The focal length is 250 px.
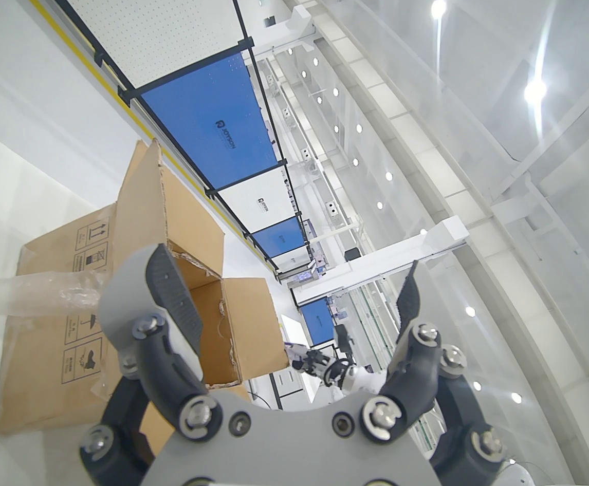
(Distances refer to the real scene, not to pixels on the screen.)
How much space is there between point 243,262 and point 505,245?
21.658 feet

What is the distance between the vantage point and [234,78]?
224.3cm

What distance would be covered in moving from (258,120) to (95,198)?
6.306ft

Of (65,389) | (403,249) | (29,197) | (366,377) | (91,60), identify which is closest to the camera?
(65,389)

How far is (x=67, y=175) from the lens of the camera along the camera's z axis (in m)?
1.146

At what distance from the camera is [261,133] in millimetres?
2868

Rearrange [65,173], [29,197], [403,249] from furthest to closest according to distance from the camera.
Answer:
[403,249], [65,173], [29,197]

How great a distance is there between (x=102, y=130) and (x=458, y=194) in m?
7.744

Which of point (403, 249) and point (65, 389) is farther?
point (403, 249)

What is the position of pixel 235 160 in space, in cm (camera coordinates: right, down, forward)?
(-72.7, -102.9, 305.5)

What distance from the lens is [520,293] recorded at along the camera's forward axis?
5730 mm

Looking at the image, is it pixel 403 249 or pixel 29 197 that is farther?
pixel 403 249

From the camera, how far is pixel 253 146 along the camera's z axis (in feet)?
9.803

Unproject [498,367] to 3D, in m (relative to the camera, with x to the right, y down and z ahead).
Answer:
(5.421, 3.315, 6.126)

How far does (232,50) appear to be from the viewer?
203.8 centimetres

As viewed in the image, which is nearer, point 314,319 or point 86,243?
point 86,243

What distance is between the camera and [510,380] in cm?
597.1

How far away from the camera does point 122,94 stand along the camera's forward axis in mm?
1998

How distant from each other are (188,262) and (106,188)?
1353 mm

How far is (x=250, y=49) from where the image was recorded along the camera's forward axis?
2.098 meters

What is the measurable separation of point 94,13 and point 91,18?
45 mm

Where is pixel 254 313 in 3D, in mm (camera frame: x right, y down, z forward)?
(-93, 166, 570)

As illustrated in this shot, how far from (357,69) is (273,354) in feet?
33.001
